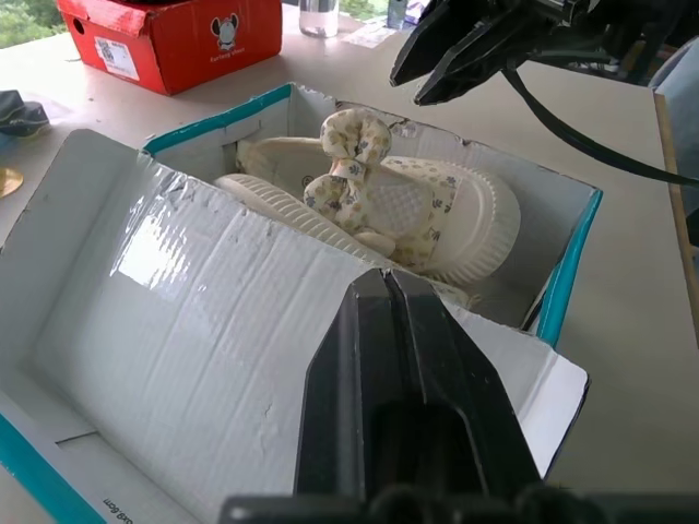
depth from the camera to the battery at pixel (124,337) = No battery in this image
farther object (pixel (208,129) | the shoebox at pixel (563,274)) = Pixel (208,129)
